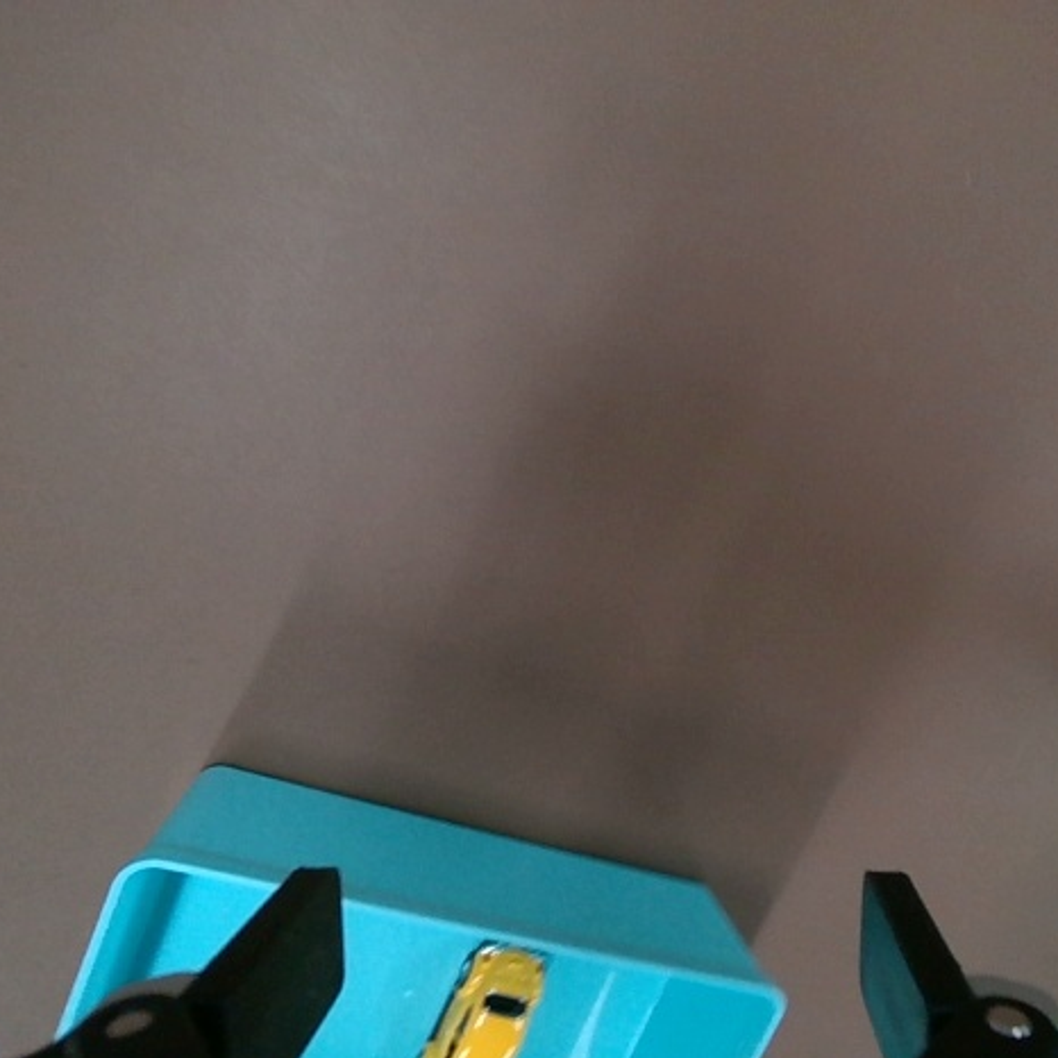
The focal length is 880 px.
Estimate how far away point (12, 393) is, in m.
0.34
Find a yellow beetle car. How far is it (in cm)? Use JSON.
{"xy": [486, 1020], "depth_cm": 42.7}
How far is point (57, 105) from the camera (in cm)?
32.0
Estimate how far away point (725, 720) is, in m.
0.47
